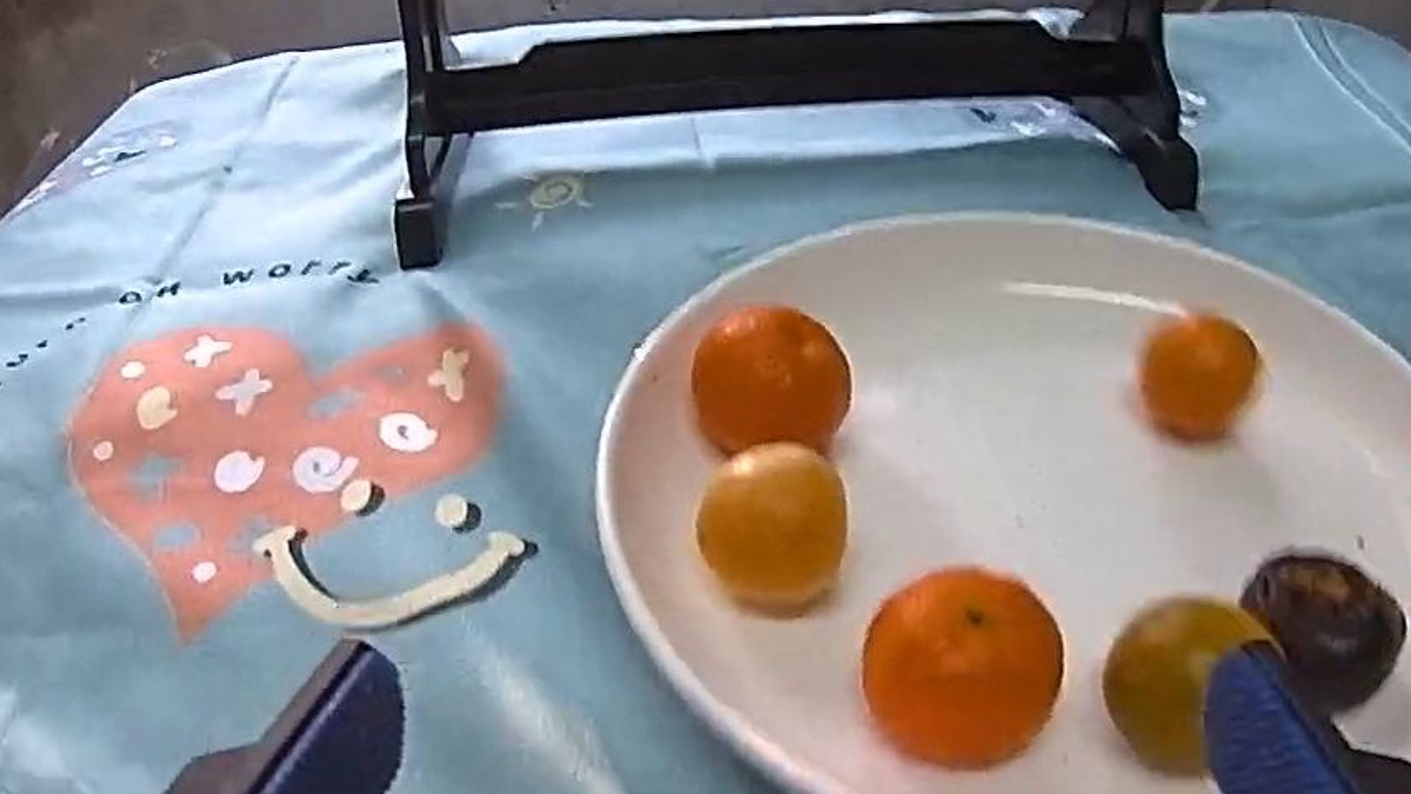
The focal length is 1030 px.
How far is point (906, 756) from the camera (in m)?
0.22
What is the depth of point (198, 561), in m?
0.26
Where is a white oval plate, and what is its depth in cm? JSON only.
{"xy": [998, 439], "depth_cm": 31.2}
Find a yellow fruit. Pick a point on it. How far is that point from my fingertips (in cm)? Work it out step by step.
Where the fingertips would meet: pixel (797, 626), depth ≈ 13.1 cm
Yellow fruit: pixel (775, 500), depth ≈ 24.6 cm
Ahead = object depth − fingertip depth = 24.6 − 13.1 = 11.5 cm
Right of the fingertips ≈ -0.5 cm
Down from the fingertips ≈ -0.1 cm
Straight-line distance = √(ahead² + right² + down²) = √(11.5² + (-0.5)² + (-0.1)²) = 11.5 cm
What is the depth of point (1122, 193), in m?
0.46
